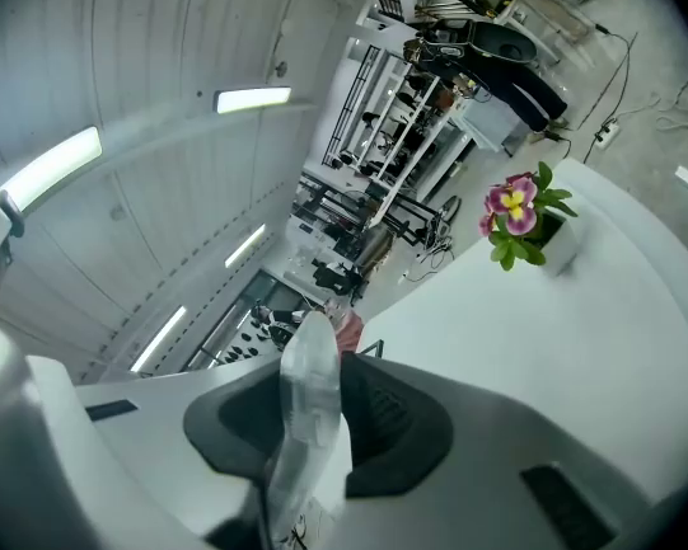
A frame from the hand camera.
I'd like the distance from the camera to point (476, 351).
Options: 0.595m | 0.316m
0.316m
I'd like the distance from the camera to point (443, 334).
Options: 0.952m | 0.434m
0.434m
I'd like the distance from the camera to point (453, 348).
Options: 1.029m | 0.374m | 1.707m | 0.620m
0.374m
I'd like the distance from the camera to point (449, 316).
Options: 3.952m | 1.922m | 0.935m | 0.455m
0.455m
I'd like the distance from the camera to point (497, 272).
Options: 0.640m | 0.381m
0.381m
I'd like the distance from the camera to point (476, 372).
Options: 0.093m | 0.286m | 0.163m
0.286m
